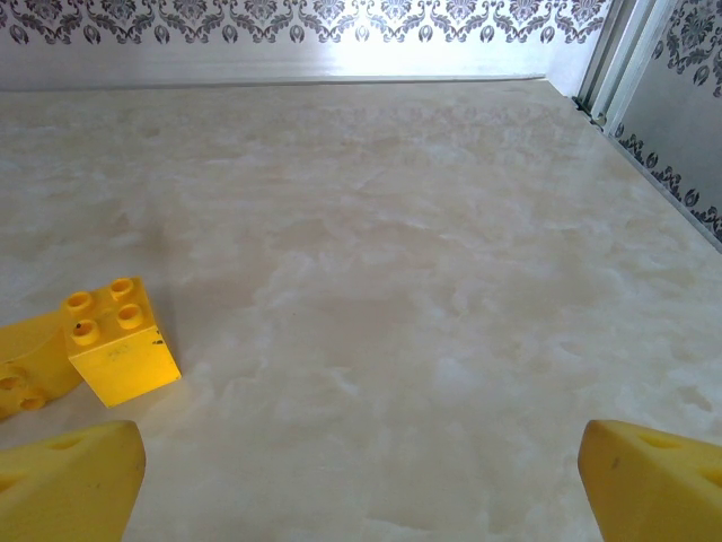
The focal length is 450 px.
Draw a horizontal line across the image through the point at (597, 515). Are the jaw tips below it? No.
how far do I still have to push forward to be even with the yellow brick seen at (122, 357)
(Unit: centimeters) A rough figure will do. 7 cm.
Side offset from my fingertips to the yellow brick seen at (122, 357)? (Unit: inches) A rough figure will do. Left by 4 in.
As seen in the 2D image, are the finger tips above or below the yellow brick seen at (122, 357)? Below.
